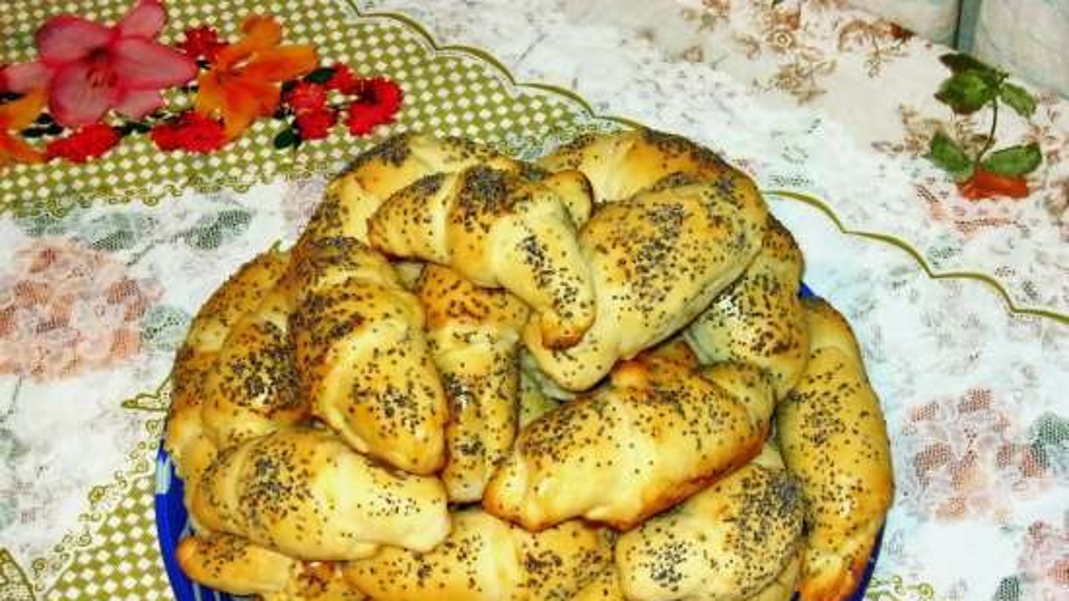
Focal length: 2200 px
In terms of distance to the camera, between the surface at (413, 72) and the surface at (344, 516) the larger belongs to the surface at (413, 72).
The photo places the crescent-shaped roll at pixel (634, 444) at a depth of 0.743 meters.
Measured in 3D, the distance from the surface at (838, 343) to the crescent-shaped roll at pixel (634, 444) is 0.124 meters.
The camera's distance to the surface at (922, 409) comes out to 0.896 meters.
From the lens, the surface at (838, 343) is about 0.831 meters away.
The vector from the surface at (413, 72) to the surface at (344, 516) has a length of 0.330 meters.
